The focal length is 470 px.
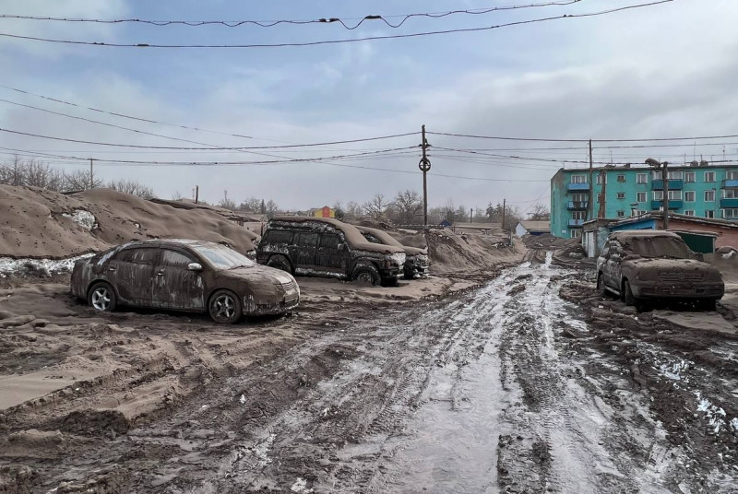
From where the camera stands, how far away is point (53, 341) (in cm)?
653

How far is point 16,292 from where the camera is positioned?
9.18 metres

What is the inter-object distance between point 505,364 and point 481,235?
4407cm

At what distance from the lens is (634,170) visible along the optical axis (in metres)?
72.8

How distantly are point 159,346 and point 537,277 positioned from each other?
17748 mm

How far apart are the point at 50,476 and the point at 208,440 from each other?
3.43 feet

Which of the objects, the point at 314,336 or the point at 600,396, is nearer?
the point at 600,396

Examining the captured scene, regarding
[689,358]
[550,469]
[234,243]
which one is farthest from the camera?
[234,243]

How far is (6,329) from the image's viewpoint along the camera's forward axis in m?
7.15

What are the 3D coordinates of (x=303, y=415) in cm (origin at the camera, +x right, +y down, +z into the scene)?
(-60, 154, 429)

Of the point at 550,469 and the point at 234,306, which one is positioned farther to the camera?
the point at 234,306

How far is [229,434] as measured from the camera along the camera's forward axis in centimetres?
385

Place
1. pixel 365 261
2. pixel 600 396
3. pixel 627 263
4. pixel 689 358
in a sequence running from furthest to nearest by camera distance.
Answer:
pixel 365 261, pixel 627 263, pixel 689 358, pixel 600 396

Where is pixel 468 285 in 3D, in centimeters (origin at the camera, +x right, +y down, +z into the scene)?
(371, 143, 1753)

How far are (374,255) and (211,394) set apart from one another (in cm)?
927

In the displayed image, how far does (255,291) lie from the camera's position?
27.3 feet

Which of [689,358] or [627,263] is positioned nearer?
[689,358]

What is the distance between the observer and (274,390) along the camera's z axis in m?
4.98

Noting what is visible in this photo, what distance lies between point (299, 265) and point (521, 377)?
374 inches

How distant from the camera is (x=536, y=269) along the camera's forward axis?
27141mm

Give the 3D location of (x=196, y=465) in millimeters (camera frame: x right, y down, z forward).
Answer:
(-1219, 1545, 3301)

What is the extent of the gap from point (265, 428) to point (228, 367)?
197cm

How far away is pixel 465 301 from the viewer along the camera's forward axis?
12.6 metres
